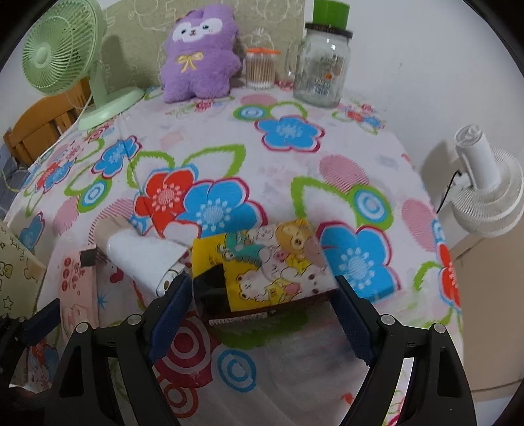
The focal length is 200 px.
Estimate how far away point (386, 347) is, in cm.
5.2
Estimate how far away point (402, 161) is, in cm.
21.0
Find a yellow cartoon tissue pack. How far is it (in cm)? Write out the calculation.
Pixel: (275, 268)
Opposite edges: (253, 228), (270, 314)
Apparent span = sqrt((270 - 253)^2 + (314 - 228)^2) = 88 px
True span ≈ 4.7 cm
Depth = focal length * true span / apparent span = 200 * 4.7 / 88 = 10.7 cm
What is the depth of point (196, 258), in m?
0.102
